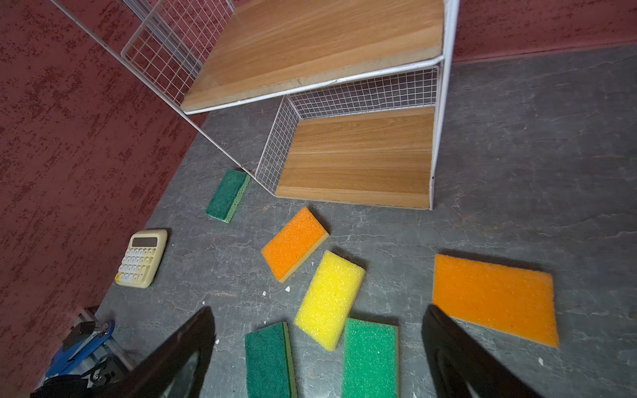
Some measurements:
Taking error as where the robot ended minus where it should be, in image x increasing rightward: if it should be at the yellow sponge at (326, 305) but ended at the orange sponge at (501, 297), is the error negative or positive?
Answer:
Positive
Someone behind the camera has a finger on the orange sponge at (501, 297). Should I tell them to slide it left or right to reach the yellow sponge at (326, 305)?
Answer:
Left
